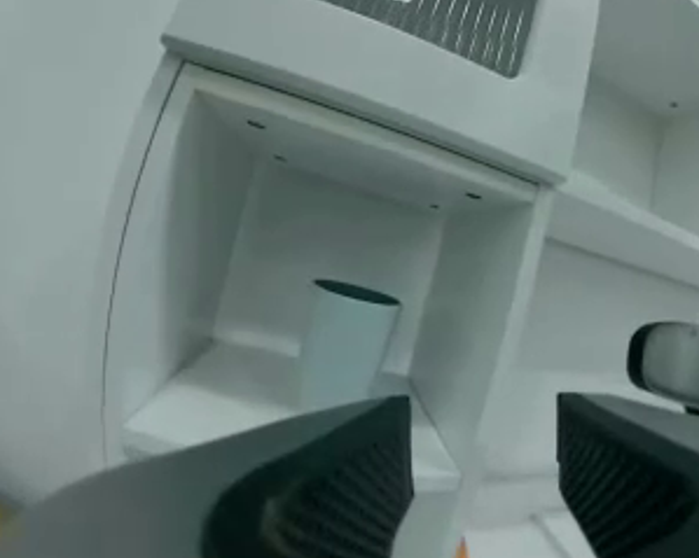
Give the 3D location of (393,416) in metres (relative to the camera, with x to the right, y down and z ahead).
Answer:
(0.011, 0.038, 0.095)

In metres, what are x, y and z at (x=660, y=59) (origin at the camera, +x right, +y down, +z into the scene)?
(0.438, -0.325, 0.316)

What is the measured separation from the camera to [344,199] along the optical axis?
446 millimetres

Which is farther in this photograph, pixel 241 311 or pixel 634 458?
pixel 241 311

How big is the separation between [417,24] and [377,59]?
0.145 ft

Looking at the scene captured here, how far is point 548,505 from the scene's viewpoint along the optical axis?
1.737 feet

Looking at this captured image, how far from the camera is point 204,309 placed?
1.297ft

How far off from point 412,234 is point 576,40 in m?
0.305

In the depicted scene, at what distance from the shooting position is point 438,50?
0.653 feet

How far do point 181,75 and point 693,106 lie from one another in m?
0.725

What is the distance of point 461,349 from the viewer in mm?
317

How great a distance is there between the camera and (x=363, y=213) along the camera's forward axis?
0.451 meters

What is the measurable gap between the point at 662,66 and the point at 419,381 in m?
0.591

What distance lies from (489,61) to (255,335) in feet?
1.328

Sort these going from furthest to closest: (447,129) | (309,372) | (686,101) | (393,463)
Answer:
(686,101) → (309,372) → (447,129) → (393,463)

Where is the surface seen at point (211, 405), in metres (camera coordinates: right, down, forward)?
(-0.117, 0.105, 0.306)

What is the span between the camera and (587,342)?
1.651ft

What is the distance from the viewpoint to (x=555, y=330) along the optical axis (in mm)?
495

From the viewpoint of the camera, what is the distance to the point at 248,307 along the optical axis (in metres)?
0.462

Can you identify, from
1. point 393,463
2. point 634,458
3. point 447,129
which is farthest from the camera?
point 447,129

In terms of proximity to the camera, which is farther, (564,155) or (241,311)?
(241,311)

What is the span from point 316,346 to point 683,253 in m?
0.408

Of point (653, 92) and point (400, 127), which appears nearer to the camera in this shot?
point (400, 127)
